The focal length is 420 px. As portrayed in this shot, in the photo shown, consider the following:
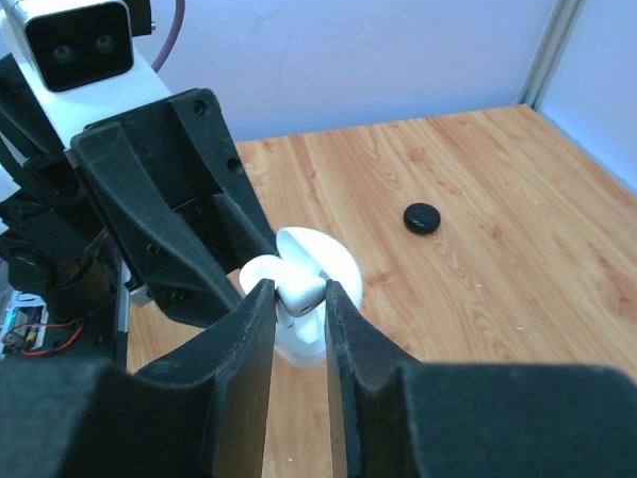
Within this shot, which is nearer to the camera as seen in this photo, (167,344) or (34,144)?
(34,144)

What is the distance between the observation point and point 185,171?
214 mm

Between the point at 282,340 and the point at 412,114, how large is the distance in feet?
2.306

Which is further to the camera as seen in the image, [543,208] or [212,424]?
[543,208]

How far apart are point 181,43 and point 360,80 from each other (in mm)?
288

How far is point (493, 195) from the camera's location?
60.0cm

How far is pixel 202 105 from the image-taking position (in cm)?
20.2

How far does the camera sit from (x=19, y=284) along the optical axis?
1.223 feet

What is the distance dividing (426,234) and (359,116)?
30.4 cm

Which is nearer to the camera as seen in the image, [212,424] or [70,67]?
[212,424]

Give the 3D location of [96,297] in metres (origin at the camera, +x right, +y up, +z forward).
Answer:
(-0.228, -0.060, 0.422)

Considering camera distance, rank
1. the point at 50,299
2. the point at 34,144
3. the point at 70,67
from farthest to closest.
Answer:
1. the point at 50,299
2. the point at 34,144
3. the point at 70,67

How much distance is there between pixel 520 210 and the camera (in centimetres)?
57.9

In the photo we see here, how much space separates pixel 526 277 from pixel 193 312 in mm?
430

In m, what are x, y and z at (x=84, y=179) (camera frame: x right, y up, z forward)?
(-0.112, 0.028, 0.196)

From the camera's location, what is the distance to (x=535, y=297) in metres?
0.477

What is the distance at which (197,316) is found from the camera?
20.1 centimetres

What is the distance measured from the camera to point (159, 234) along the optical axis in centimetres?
17.9

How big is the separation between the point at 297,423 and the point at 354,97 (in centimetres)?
54.0

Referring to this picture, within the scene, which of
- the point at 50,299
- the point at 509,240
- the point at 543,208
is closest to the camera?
the point at 50,299

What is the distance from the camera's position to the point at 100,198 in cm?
18.7

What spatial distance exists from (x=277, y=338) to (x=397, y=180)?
0.500 meters

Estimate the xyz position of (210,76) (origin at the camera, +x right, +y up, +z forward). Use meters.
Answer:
(-0.164, 0.247, 0.625)
